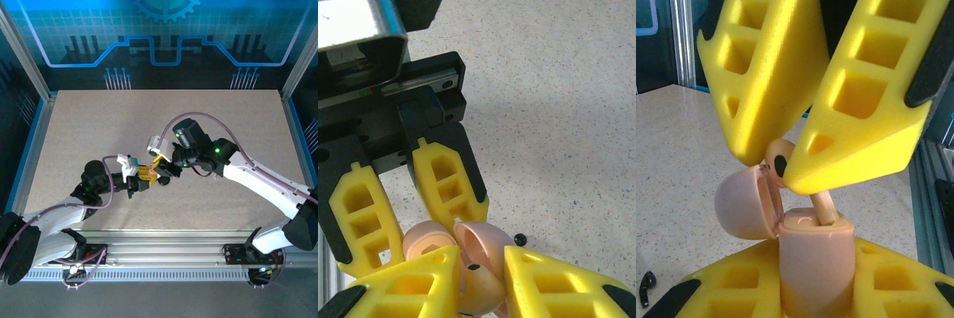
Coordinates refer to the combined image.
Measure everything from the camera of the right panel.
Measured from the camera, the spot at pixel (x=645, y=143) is 50.4 cm away.
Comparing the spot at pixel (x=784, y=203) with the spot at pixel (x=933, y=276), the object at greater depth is the spot at pixel (x=784, y=203).
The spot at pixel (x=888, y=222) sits 39.2 cm from the camera.
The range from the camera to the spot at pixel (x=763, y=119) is 7.7 cm.
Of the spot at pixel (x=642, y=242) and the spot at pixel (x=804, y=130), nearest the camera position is the spot at pixel (x=804, y=130).
